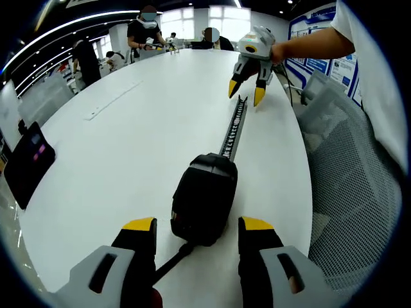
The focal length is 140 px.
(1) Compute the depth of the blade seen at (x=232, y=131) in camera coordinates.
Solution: 0.249m
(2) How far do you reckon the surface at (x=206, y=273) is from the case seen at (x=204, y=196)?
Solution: 0.107m
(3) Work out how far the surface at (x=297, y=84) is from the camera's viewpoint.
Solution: 2.193m
